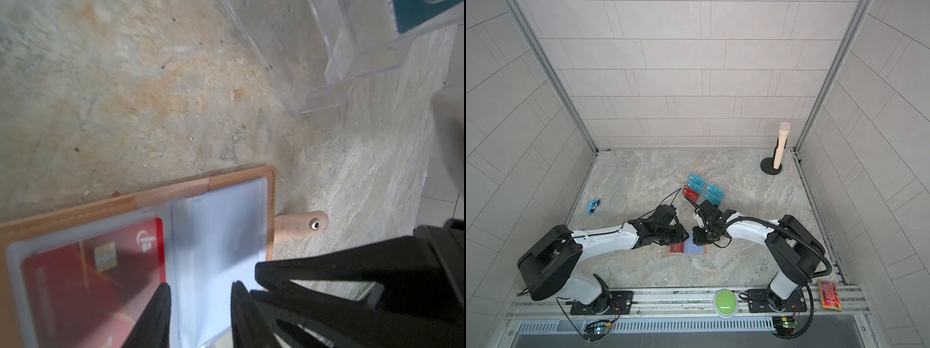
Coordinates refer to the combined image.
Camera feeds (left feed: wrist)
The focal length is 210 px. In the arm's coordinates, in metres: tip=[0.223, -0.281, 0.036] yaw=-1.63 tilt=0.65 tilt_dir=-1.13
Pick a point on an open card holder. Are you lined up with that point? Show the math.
Open card holder: pixel (235, 178)
Going straight down, the gripper lands at: (171, 263)
Gap right in the picture ≈ 0.047 m
Gap up in the picture ≈ 0.039 m
Picture right, in the arm's axes = (cos(yaw), sin(yaw)) = (cos(-1.63), sin(-1.63)) = (-0.059, -0.998)
Picture up, in the arm's axes = (-sin(yaw), cos(yaw)) = (0.998, -0.059)
Move = gap right × picture right + gap up × picture up = 0.047 × (-0.059, -0.998) + 0.039 × (0.998, -0.059) = (0.036, -0.049) m
Target = tip + move = (0.223, -0.281) + (0.036, -0.049) = (0.259, -0.330) m
Distance to move = √(0.036² + (-0.049)²) = 0.061 m
Lined up (within 0.02 m)? 0.061 ≥ 0.02, so no
